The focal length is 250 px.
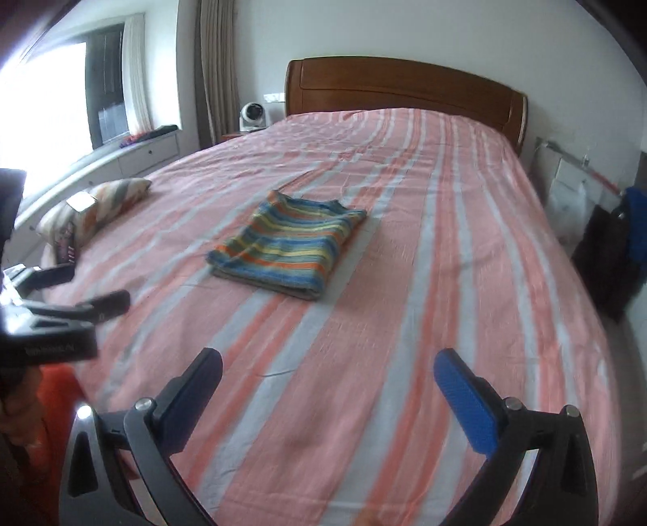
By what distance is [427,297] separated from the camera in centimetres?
31.6

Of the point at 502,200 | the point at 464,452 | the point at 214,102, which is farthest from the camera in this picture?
the point at 214,102

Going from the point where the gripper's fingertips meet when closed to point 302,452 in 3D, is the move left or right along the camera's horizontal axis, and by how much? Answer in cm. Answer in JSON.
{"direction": "left", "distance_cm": 2.3}

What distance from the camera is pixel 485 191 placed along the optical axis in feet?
2.207

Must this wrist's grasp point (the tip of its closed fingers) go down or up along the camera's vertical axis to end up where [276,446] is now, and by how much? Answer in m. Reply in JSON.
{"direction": "down", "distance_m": 0.110}

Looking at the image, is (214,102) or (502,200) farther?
(214,102)

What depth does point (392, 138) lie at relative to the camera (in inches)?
44.63

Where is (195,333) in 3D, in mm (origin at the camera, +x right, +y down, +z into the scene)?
(-158, 65, 262)

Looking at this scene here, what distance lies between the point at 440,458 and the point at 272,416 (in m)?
0.161

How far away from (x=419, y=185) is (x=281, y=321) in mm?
580

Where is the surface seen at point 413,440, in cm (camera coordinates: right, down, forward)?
(7.8, 14.6, 18.1)

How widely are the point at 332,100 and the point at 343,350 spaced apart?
72.87 inches

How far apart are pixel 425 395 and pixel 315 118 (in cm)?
175.3

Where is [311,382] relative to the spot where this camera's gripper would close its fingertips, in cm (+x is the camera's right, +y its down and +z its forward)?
(-1.6, 6.3, 9.5)

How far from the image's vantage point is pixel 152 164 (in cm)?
150.6

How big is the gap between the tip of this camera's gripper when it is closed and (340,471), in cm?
13.0

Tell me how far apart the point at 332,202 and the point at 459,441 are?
0.458 metres

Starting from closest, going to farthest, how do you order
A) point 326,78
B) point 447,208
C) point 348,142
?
point 447,208 → point 348,142 → point 326,78

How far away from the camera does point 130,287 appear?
311 mm

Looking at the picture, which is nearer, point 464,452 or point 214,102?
point 464,452

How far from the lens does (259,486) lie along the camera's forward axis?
0.152 m

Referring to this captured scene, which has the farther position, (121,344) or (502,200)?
(502,200)

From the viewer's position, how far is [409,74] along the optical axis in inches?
46.62

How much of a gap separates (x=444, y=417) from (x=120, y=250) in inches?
23.74

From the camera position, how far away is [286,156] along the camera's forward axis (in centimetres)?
80.6

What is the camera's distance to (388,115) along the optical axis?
124.8 centimetres

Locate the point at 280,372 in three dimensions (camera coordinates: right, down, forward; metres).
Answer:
(-0.047, 0.093, 0.232)
